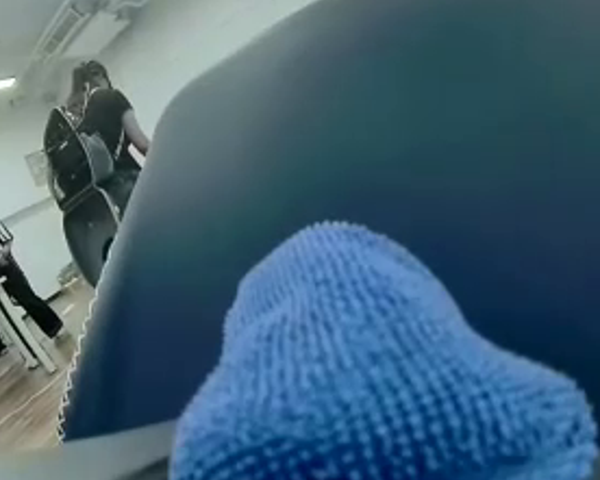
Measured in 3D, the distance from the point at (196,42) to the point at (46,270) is 4.15 m.
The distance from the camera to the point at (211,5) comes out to 3.12 m.
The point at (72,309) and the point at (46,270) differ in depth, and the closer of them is the point at (72,309).
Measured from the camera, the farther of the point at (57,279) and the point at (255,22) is the point at (57,279).
